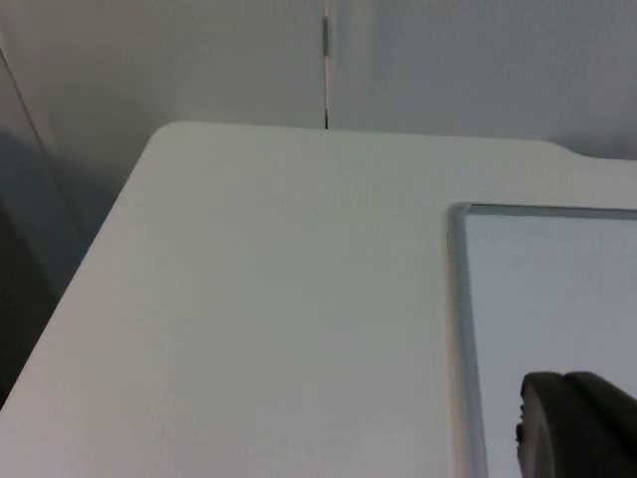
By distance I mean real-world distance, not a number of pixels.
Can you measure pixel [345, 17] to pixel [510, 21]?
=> ~169 mm.
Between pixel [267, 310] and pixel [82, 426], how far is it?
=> ~178 mm.
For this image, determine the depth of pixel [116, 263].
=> ~607 mm.
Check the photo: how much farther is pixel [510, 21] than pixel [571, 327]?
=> ~99 mm.
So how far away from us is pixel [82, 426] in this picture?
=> ~481 mm.
